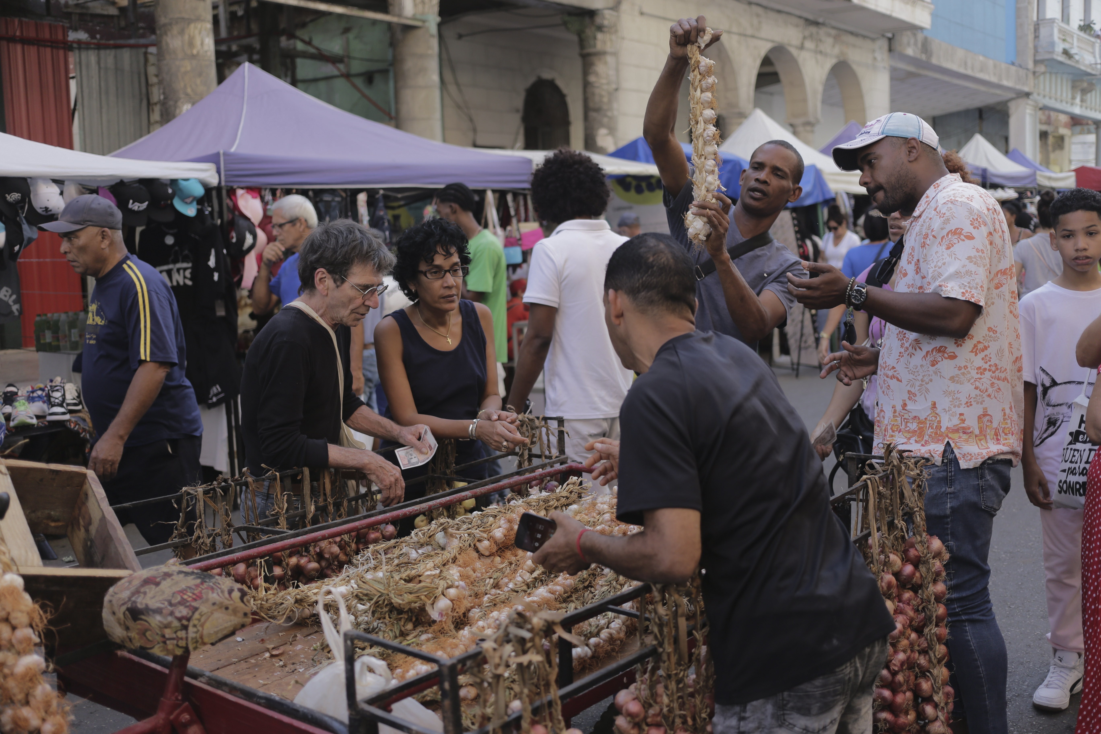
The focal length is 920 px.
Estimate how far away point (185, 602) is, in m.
1.686
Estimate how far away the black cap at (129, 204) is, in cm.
568.0
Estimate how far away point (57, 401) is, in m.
5.879
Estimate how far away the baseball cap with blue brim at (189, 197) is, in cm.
592.2
